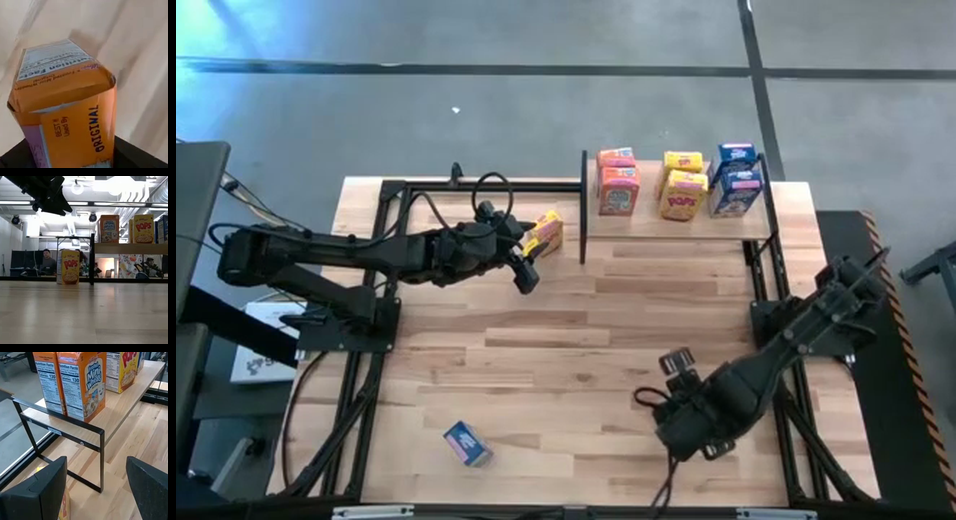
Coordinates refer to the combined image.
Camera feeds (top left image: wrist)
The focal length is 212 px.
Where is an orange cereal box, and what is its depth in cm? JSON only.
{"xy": [65, 116], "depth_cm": 7.1}
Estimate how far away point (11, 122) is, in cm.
25.4
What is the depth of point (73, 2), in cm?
22.7
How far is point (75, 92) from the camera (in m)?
0.073
